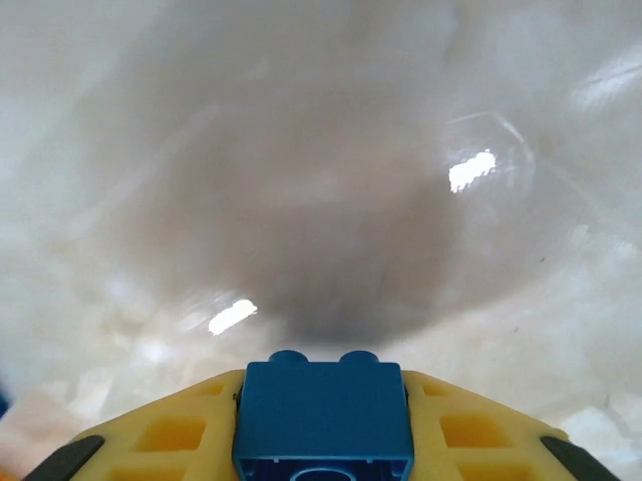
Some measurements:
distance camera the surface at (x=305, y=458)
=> 0.063 m
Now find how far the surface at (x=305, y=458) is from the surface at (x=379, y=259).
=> 0.045 m
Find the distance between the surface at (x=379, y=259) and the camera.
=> 0.091 m
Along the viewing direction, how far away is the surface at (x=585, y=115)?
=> 0.072 m
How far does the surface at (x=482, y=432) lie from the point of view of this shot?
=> 0.065 m
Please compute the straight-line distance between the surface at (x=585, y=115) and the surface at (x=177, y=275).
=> 0.092 m
